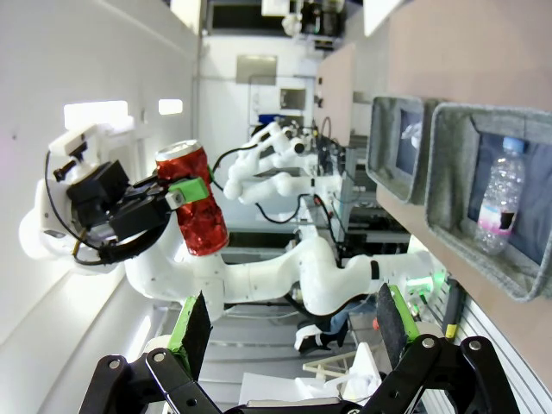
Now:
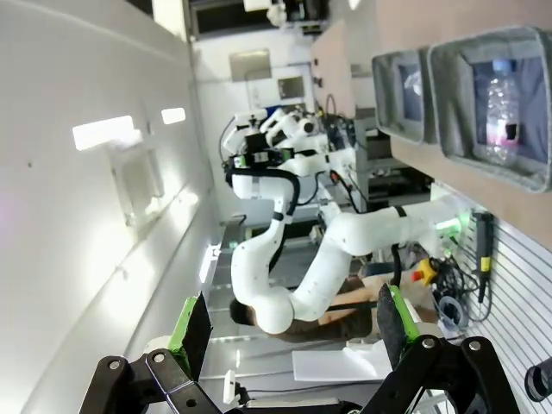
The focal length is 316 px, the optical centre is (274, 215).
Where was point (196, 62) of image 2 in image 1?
[203, 57]
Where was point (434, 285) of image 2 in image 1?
hidden
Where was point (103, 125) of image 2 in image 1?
[97, 107]
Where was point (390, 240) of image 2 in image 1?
[357, 290]
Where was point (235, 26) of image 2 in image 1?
[249, 28]
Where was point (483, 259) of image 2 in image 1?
[449, 325]
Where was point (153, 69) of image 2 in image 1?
[159, 57]
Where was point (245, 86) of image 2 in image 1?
[247, 89]
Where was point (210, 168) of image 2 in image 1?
hidden
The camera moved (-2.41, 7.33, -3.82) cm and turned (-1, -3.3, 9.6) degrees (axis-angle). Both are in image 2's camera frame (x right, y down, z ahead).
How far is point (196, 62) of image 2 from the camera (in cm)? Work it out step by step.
Match in image 1: (203, 57)
Lens distortion: too large to triangulate
Estimated depth: about 556.7 cm
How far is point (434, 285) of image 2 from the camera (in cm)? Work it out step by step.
Match in image 1: hidden, so can't triangulate
Estimated depth: about 102.9 cm
